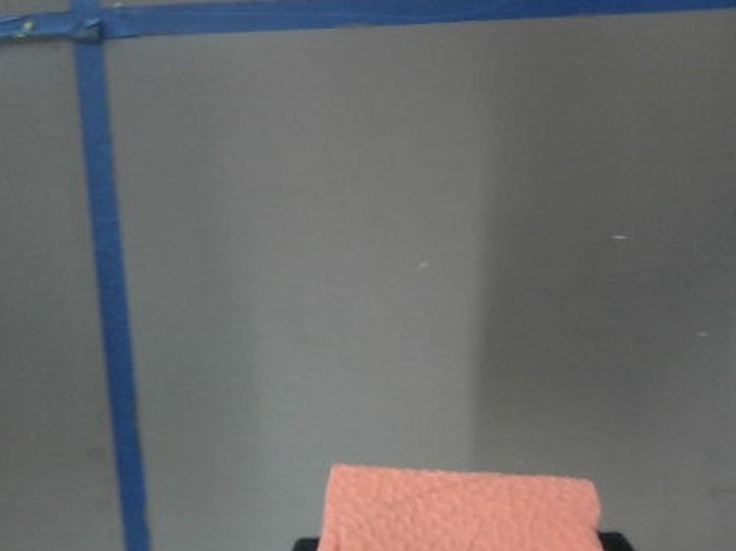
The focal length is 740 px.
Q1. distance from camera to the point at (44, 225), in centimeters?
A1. Maybe 26.3 cm.

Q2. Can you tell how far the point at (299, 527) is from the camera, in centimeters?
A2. The point at (299, 527) sits about 26.8 cm away.

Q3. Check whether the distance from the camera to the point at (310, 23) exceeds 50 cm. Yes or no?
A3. no

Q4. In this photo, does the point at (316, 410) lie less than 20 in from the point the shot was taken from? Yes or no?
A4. yes

